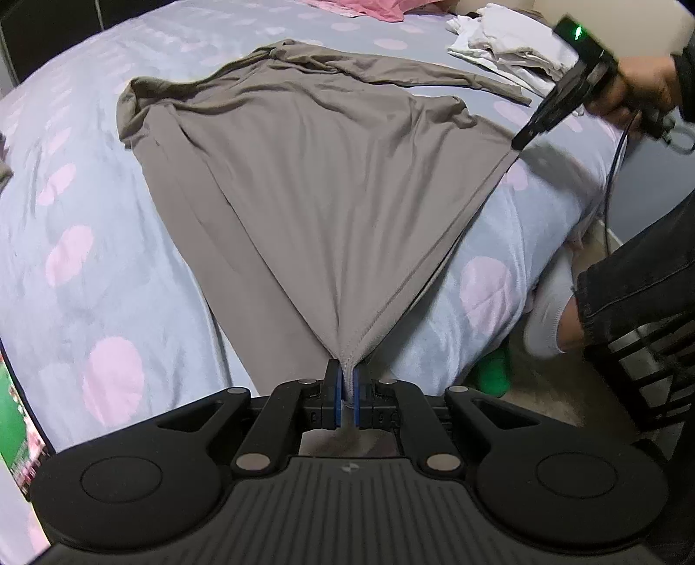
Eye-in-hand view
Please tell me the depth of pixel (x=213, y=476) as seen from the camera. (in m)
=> 0.052 m
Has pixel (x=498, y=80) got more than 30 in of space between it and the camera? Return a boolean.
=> false
